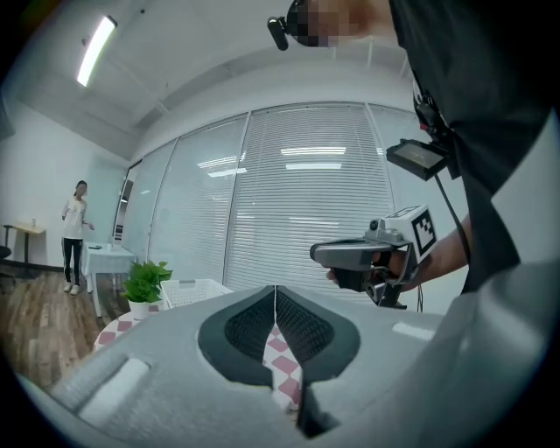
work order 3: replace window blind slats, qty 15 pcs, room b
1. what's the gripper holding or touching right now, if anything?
nothing, it's empty
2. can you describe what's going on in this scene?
it's a bright indoor room with white blinds over big windows and a wood-look floor. a potted green plant and a white basket sit on a table with a checked cloth, and someone in a white top stands in the background on the left. on the right, a person in dark clothing is close to the camera with a handheld device that has a black and white marker on it.
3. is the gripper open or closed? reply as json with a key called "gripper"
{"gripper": "closed"}
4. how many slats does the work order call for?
15 pcs
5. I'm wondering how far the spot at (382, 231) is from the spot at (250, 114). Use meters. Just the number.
1.495
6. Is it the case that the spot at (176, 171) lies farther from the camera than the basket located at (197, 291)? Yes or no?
Yes.
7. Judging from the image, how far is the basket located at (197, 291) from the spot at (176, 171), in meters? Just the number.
1.367
